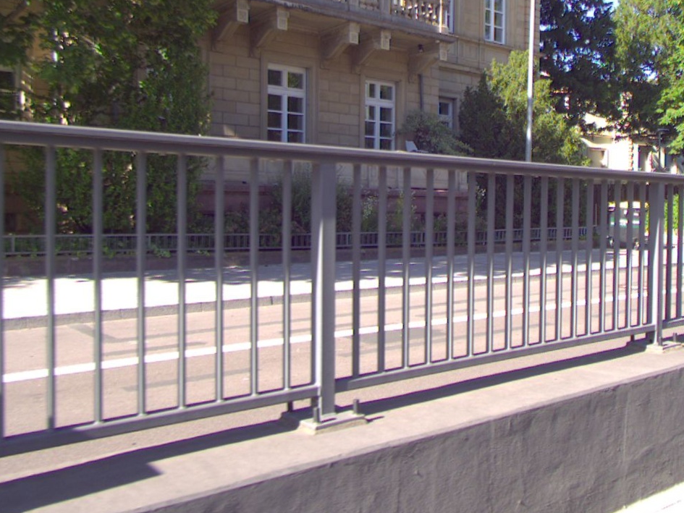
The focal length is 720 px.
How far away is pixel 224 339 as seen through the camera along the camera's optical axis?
7.19 metres

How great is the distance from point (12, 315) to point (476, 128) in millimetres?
14685

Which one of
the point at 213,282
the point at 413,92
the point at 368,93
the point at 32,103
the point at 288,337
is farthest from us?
the point at 368,93

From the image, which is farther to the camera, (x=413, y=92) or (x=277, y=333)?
(x=413, y=92)

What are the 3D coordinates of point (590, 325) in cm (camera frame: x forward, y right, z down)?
(818, 289, 77)

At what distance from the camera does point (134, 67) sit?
12.9 meters

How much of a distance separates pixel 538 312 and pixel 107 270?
7493 millimetres

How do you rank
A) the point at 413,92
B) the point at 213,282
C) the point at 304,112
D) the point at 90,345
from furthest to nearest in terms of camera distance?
the point at 413,92 > the point at 304,112 > the point at 213,282 > the point at 90,345

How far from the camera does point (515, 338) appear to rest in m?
7.29

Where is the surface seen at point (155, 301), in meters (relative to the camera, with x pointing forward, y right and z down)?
(8.93, -2.25, 0.52)

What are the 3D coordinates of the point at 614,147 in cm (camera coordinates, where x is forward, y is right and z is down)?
(4532, 1772, -680)

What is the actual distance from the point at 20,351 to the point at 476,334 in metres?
4.37

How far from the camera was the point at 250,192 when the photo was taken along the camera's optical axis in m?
14.4

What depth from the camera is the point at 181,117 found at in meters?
12.2

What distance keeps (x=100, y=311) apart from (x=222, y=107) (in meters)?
8.68

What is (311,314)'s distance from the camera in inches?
347

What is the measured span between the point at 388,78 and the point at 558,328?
12502 millimetres

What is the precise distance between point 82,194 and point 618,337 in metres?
8.53

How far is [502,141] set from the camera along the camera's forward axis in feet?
63.8

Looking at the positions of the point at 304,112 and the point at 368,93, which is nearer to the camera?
the point at 304,112

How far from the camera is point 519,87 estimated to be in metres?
20.3

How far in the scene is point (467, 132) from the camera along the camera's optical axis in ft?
65.4

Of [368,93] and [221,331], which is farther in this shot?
[368,93]
